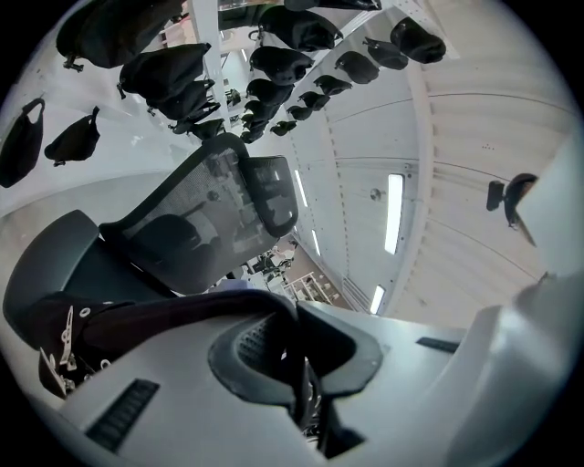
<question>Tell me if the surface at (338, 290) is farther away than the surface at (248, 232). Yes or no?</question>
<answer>yes</answer>
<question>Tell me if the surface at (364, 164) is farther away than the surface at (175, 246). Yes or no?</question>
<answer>yes</answer>
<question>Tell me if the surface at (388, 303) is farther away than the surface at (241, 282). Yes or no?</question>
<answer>yes</answer>
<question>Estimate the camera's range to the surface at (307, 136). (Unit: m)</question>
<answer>3.32m</answer>
